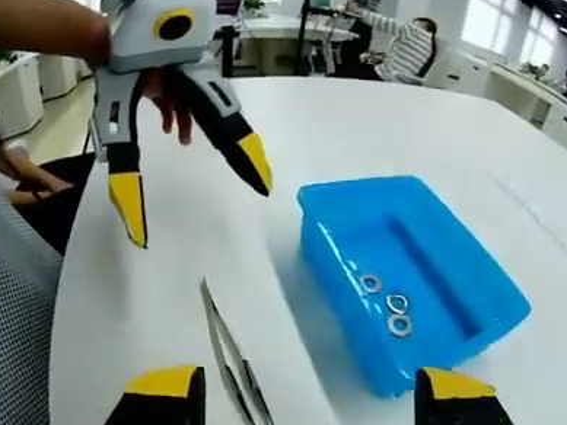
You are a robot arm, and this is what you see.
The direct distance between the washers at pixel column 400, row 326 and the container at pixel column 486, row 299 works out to 2.9 inches.
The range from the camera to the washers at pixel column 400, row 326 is 8.0 inches.
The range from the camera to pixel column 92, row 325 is 7.4 inches.
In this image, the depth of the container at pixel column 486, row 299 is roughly 7.7 inches.
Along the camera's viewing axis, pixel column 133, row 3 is 5.8 inches out.
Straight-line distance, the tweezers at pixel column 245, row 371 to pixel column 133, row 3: 9.8 inches.
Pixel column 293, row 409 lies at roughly 6.2 inches from the camera.
